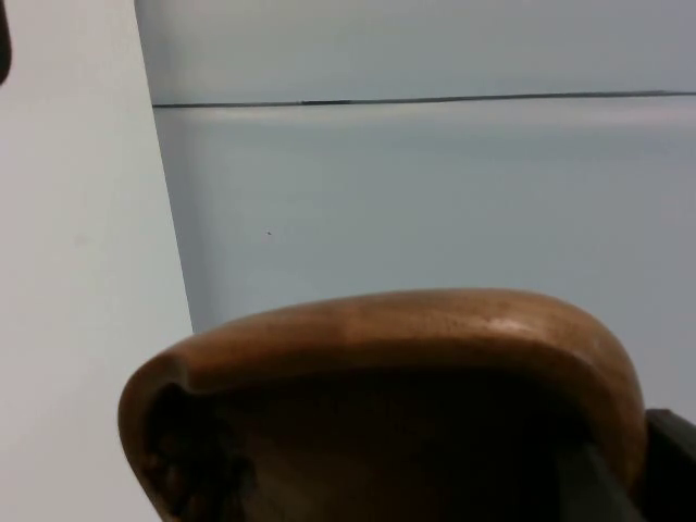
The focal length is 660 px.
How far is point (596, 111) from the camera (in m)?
0.442
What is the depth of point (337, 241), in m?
0.554
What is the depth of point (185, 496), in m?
0.133
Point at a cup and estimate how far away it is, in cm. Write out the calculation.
Location: (381, 393)
Edge pixels: (120, 405), (644, 405)
Size in the image = 644 − 120 = 524 px
Actual size ≈ 9.6 cm
Depth = focal length × actual size ÷ size in the image = 660 × 9.6 ÷ 524 = 12.1 cm
